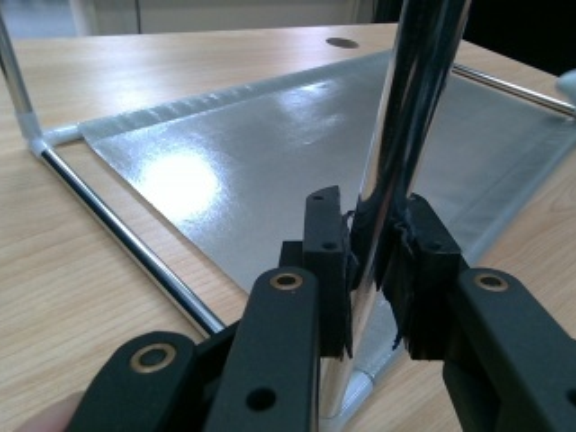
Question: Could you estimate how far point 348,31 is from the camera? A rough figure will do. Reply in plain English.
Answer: From the lens, point 348,31 is about 62 centimetres away.

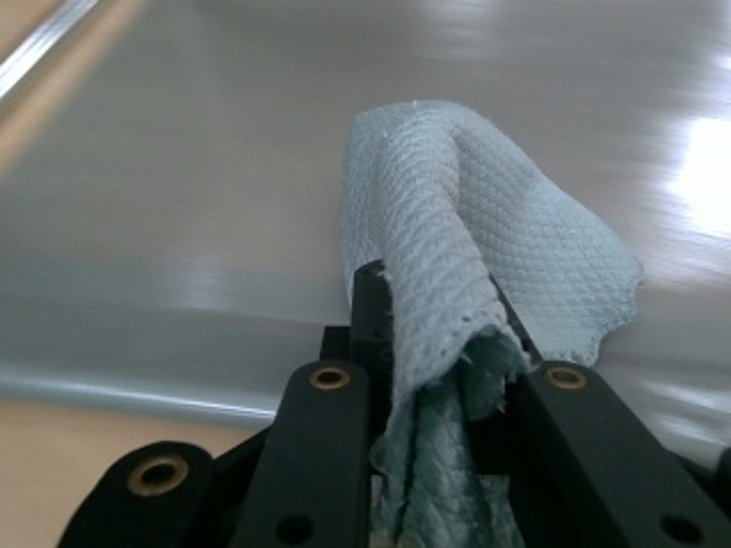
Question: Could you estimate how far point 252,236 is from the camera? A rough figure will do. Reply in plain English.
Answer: From the lens, point 252,236 is about 15 centimetres away.

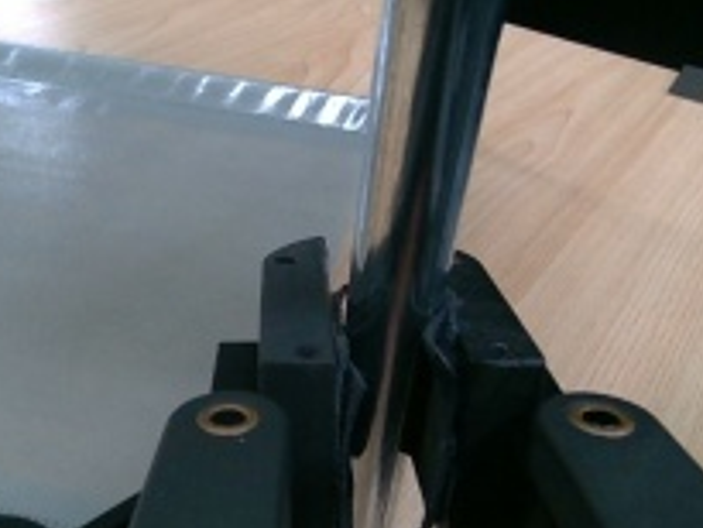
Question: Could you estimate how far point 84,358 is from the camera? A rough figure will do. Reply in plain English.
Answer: From the lens, point 84,358 is about 21 centimetres away.

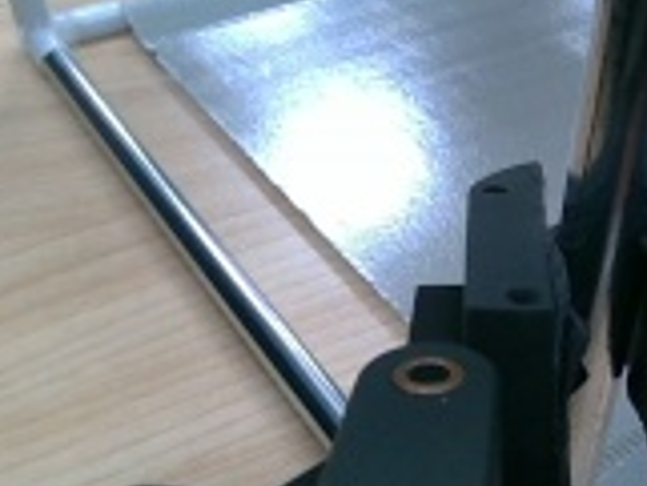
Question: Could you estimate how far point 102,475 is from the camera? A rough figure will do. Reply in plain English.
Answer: From the lens, point 102,475 is about 19 centimetres away.

